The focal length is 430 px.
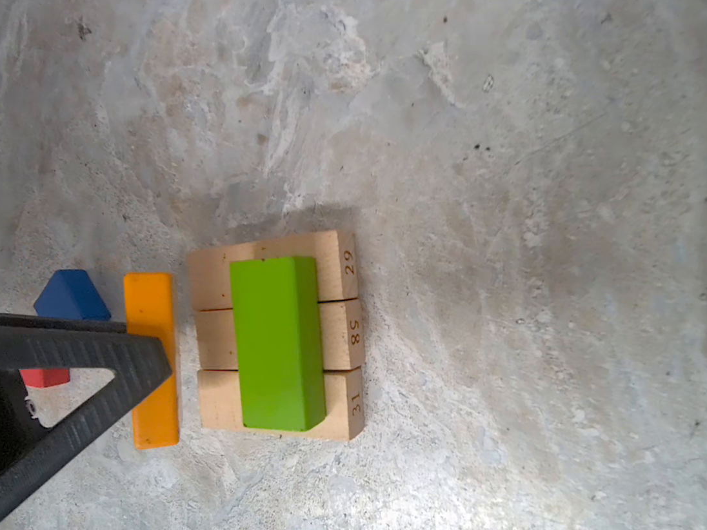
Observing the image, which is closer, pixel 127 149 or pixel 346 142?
pixel 346 142

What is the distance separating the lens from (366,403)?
0.577 ft

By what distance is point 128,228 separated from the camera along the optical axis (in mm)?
234

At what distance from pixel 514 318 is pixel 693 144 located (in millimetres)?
73

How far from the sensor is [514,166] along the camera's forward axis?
0.15 meters

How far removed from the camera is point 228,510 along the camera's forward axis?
20.8cm

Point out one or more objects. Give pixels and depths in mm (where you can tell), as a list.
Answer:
- green brick [278, 343]: 159 mm
- orange brick [151, 302]: 155 mm
- red cube [48, 378]
- blue cube [70, 296]: 231 mm

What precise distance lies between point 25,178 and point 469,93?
25.2cm

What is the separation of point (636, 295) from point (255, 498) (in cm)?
18.0

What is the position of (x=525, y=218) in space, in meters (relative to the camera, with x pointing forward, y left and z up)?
(0.150, -0.060, 0.014)

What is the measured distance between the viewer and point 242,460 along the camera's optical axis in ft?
0.67

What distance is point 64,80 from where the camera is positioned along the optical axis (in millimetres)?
252

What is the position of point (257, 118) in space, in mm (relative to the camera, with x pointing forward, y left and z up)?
(199, 41, 57)

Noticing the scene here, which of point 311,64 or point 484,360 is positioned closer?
point 484,360

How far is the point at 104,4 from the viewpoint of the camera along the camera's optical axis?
23.8 cm

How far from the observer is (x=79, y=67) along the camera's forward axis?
24.7 cm

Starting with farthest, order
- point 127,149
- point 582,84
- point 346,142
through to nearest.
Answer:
point 127,149, point 346,142, point 582,84

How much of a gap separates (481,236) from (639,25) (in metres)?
0.08
